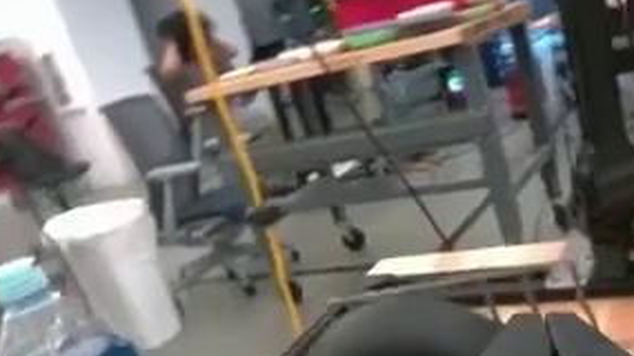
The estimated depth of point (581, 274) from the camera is 82.3 centimeters.
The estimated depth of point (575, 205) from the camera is 76.2 centimeters.
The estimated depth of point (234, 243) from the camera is 336.8 centimeters.
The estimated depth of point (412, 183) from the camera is 299.8 centimeters.
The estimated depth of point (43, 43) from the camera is 524.9 centimeters.
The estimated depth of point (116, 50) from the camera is 533.7 centimeters.
